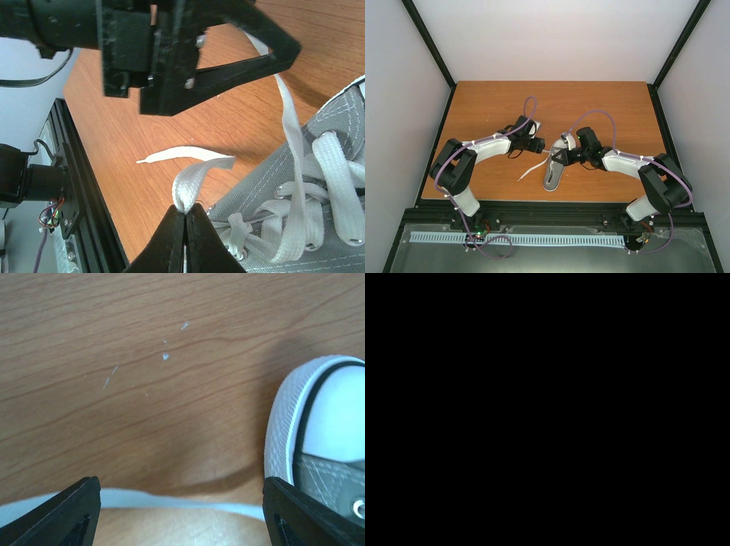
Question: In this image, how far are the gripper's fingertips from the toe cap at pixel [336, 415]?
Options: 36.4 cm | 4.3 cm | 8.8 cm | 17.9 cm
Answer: 8.8 cm

